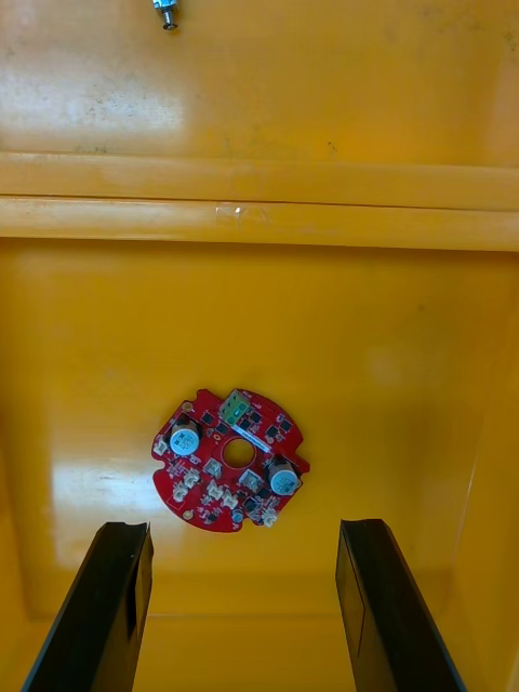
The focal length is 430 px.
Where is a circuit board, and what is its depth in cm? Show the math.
Location: (229, 474)
Endpoints: (185, 520), (272, 402)
Size in pixels = sqrt((272 - 185)^2 + (520 - 402)^2) = 147 px
Physical size: about 9.0 cm
Depth = focal length * physical size / size in pixels = 430 * 9.0 / 147 = 26.3 cm
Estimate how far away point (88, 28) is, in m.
0.195
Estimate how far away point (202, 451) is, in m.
0.251
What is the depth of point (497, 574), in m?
0.256
